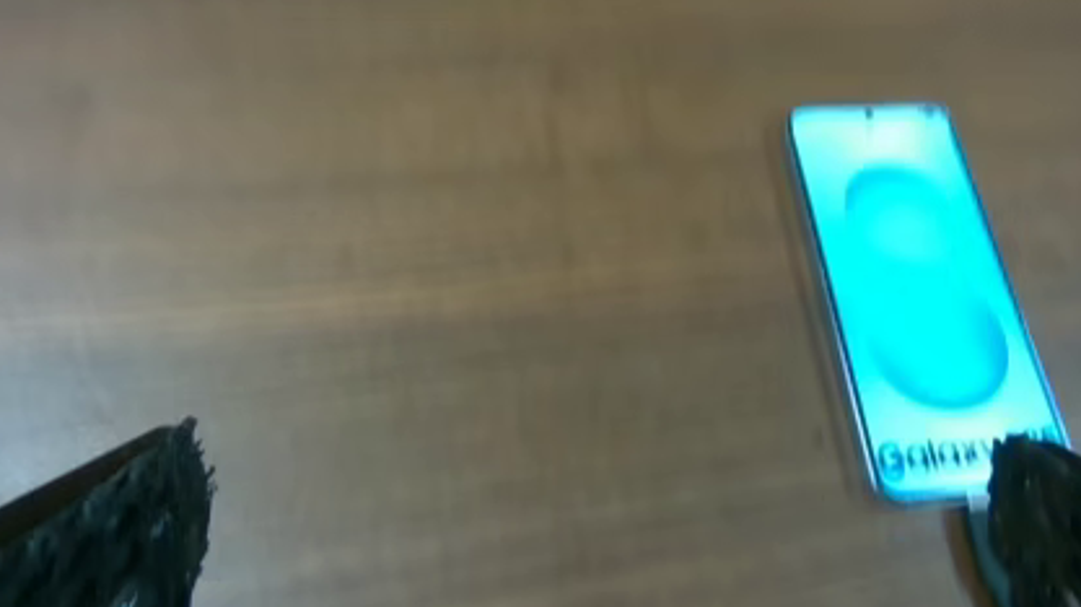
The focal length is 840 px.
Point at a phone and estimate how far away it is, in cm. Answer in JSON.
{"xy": [939, 364], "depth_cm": 28.5}
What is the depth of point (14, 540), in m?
0.067
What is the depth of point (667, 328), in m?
0.286
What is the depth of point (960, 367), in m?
0.286
